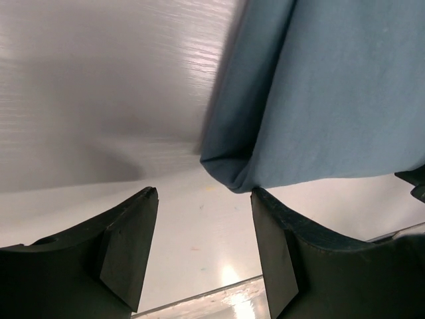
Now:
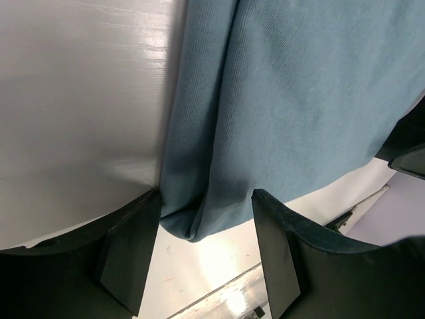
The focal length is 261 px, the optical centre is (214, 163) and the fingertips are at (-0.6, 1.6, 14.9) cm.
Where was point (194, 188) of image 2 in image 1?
[242, 135]
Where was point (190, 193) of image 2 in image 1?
[238, 138]
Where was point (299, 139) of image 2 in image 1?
[363, 96]
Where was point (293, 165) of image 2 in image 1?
[352, 130]
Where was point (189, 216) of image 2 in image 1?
[235, 165]
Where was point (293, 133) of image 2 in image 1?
[357, 87]
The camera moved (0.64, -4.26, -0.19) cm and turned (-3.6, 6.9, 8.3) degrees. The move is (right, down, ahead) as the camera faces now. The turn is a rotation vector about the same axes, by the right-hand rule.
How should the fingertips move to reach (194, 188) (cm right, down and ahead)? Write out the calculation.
In image 1: (242, 135)
Lens distortion: small
Without the rotation = (242, 135) rotated by (3.6, -6.9, -8.3) degrees = (205, 117)
Parallax in y = 117 − 188 = -71 px
Pixels from centre = 117 − 163 = -46 px
Depth = (focal length × move down − pixels from centre × move ahead) / parallax = (261 × (-4.26) − (-46) × (-0.19)) / (-71) = (-1111.86 − 8.74) / (-71) = -1120.6 / (-71) = 15.8 cm
Right of the camera = (x − centre x) × depth / focal length = (194 − 214) × 15.8 / 261 = -1.2 cm
Down from the camera = (y − centre y) × depth / focal length = (188 − 163) × 15.8 / 261 = 1.5 cm
Offset = (right, down, depth) − fingertips = (-1.2, 1.5, 15.8) − (-0.6, 1.6, 14.9) = (-0.6, -0.1, 0.9) cm
Would the fingertips close on that exact spot? maybe
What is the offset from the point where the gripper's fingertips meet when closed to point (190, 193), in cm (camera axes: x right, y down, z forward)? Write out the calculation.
In image 1: (238, 138)
Lens distortion: small
Without the rotation = (238, 138) rotated by (3.6, -6.9, -8.3) degrees = (202, 121)
Parallax in y = 121 − 193 = -72 px
Pixels from centre = 121 − 163 = -42 px
Depth = (focal length × move down − pixels from centre × move ahead) / parallax = (261 × (-4.26) − (-42) × (-0.19)) / (-72) = (-1111.86 − 7.98) / (-72) = -1119.84 / (-72) = 15.6 cm
Right of the camera = (x − centre x) × depth / focal length = (190 − 214) × 15.6 / 261 = -1.4 cm
Down from the camera = (y − centre y) × depth / focal length = (193 − 163) × 15.6 / 261 = 1.8 cm
Offset = (right, down, depth) − fingertips = (-1.4, 1.8, 15.6) − (-0.6, 1.6, 14.9) = (-0.8, 0.2, 0.7) cm
Would the fingertips close on that exact spot? yes
